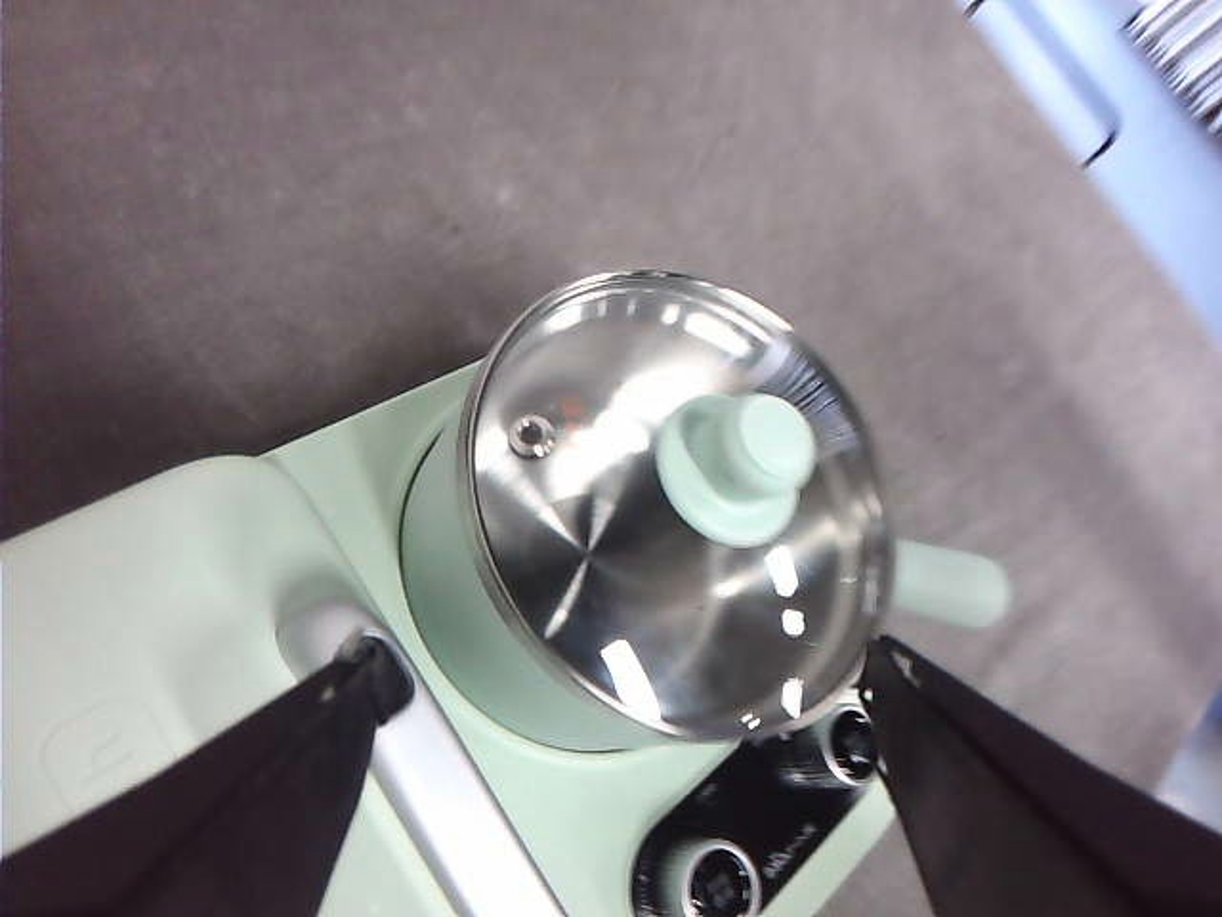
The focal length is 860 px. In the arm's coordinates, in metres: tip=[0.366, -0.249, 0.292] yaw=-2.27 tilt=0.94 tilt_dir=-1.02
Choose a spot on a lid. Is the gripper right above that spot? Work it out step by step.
Lid: at (650, 518)
Spot straight below the gripper: (430, 800)
Offset right in the picture ≈ 0.052 m
Offset up in the picture ≈ 0.079 m
Picture right, in the arm's axes = (cos(yaw), sin(yaw)) = (cos(-2.27), sin(-2.27)) = (-0.644, -0.765)
Picture up, in the arm's axes = (-sin(yaw), cos(yaw)) = (0.765, -0.644)
Move = offset right × picture right + offset up × picture up = 0.052 × (-0.644, -0.765) + 0.079 × (0.765, -0.644) = (0.027, -0.091) m
Goal = tip + move = (0.366, -0.249) + (0.027, -0.091) = (0.393, -0.340) m
Length of the move = √(0.027² + (-0.091)²) = 0.095 m
Lined up (within 0.02 m)? 0.095 ≥ 0.02, so no
